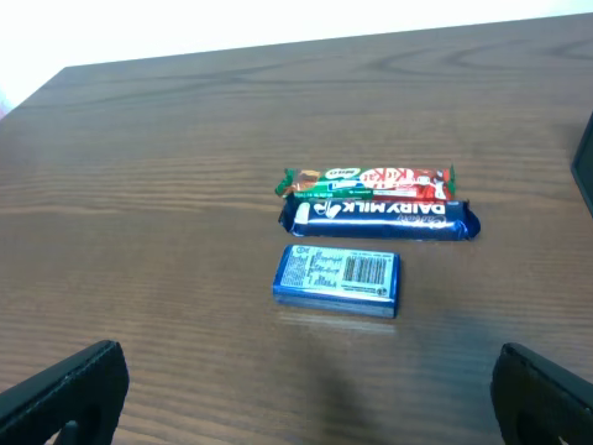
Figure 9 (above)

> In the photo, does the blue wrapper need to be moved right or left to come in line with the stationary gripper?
left
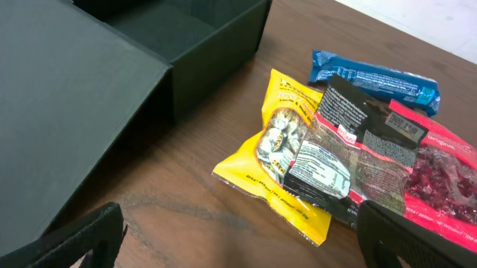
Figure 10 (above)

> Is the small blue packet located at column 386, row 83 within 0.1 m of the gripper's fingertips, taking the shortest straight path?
no
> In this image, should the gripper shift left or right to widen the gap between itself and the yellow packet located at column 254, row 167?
left
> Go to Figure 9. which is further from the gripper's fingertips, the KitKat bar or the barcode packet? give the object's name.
the KitKat bar
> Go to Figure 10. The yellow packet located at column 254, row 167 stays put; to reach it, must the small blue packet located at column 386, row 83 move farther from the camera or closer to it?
closer
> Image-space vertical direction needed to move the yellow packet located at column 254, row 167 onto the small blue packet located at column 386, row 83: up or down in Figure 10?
up
